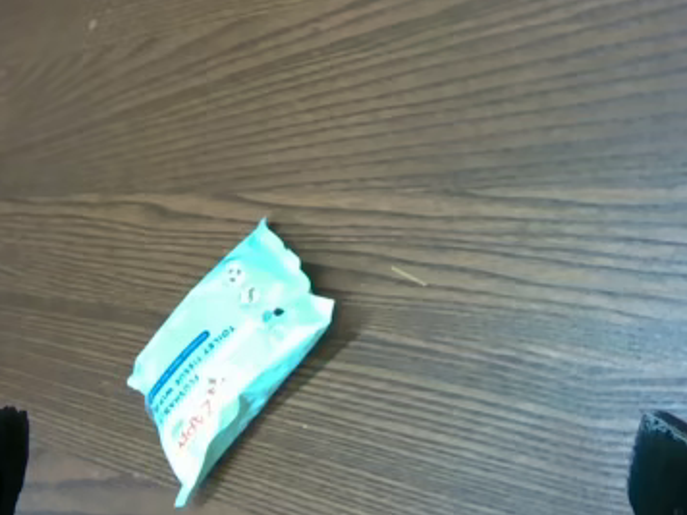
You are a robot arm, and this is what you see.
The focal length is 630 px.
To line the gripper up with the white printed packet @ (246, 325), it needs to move 3.9 cm to the left.
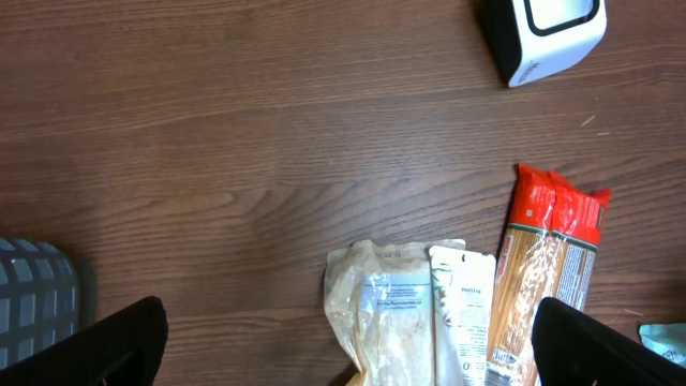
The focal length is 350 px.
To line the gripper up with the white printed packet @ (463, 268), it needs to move 11.6 cm to the right.
